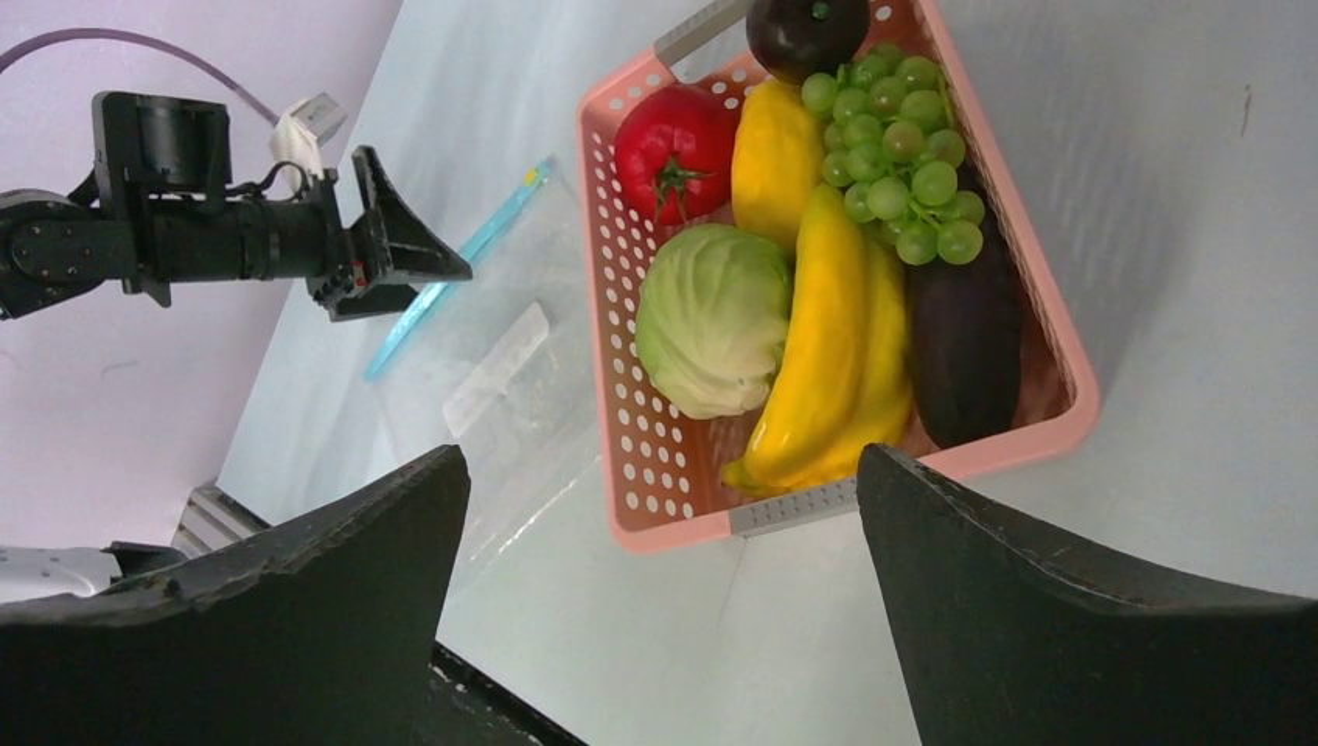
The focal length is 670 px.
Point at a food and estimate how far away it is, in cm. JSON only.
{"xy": [679, 128], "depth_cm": 38.7}
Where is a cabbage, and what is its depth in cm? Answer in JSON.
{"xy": [715, 288], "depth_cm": 31.5}
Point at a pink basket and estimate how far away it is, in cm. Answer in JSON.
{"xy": [647, 454], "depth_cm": 35.3}
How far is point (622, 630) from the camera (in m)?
0.40
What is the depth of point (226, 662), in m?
0.07
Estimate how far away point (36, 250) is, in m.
0.37
